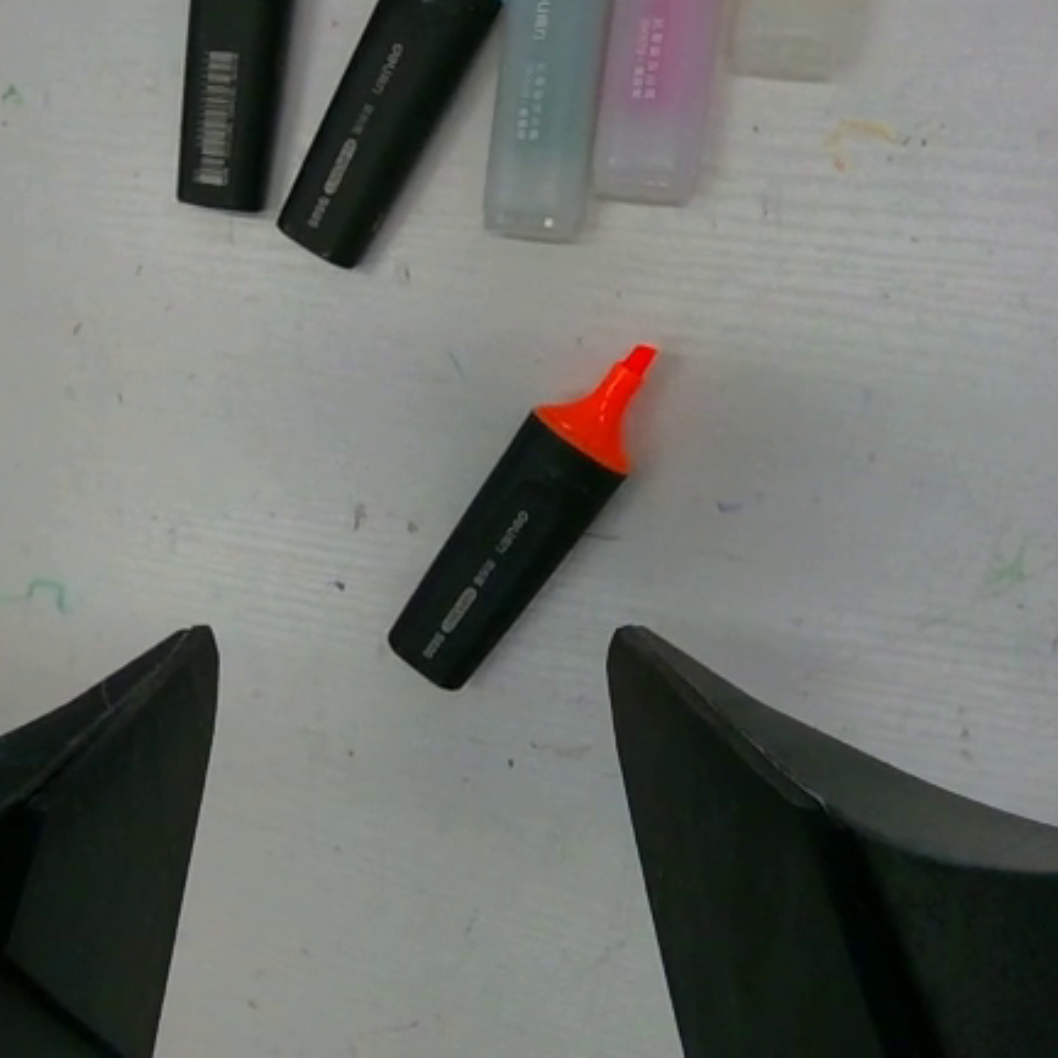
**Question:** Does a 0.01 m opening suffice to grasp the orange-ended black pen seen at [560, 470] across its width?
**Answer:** nope

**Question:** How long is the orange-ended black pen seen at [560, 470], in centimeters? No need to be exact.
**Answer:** 10 cm

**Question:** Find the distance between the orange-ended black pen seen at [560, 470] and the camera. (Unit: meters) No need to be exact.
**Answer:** 0.22 m

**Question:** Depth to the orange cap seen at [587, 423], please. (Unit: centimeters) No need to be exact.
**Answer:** 22 cm

